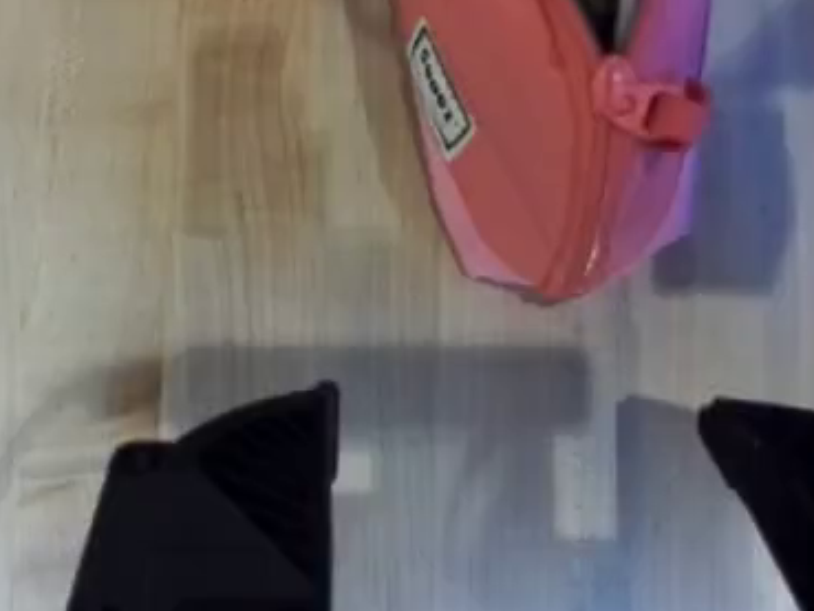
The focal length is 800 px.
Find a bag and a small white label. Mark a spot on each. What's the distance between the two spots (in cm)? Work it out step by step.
Bag: at (561, 122), depth ≈ 19.5 cm
Small white label: at (448, 115), depth ≈ 23.8 cm
Difference in the image plane ≈ 2.6 cm
Depth difference = 23.8 - 19.5 = 4.3 cm
Total distance = √(difference in the image plane² + depth difference²) = √(2.6² + 4.3²) = 5.0 cm
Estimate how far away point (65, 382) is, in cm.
26.7
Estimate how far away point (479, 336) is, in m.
0.269
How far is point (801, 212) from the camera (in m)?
0.273
